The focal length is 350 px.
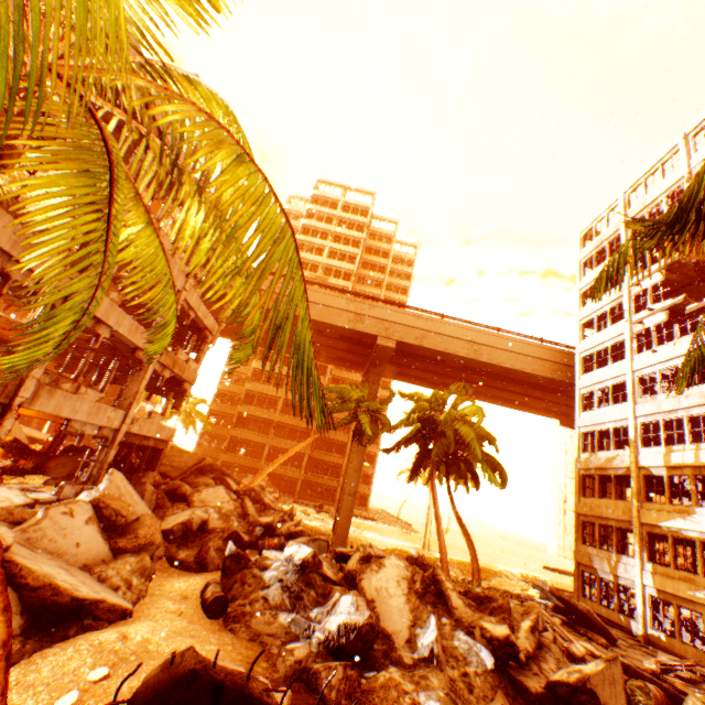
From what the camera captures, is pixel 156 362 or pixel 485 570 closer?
pixel 156 362

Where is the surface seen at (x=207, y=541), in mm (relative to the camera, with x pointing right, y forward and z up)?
(-4556, 11086, -5941)

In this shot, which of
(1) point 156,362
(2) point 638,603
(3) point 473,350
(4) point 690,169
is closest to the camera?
(1) point 156,362

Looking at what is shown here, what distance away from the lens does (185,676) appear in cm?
423

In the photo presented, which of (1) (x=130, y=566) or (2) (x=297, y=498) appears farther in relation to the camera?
(2) (x=297, y=498)

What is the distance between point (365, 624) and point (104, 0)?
32.7 ft

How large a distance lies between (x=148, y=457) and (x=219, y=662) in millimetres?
15467

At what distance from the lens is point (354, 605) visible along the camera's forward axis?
28.4ft

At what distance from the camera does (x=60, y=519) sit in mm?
8414

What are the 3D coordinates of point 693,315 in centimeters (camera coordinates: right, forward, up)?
(1956, 2022, 212)

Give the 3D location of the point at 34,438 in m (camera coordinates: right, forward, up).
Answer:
(-23.02, 25.53, -6.26)

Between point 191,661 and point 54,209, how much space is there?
16.9 ft

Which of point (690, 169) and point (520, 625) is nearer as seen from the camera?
point (520, 625)

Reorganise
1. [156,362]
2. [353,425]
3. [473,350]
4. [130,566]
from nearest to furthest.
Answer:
[130,566] → [156,362] → [473,350] → [353,425]

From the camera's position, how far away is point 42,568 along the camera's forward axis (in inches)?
245

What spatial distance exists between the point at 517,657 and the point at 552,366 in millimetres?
28019

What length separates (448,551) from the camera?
3534cm

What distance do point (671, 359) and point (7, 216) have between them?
28.8 meters

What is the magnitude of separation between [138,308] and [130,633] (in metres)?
16.6

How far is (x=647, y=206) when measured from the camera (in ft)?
82.0

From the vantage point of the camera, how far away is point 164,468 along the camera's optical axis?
1950 cm

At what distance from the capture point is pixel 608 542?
31250 mm

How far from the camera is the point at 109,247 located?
2652 millimetres
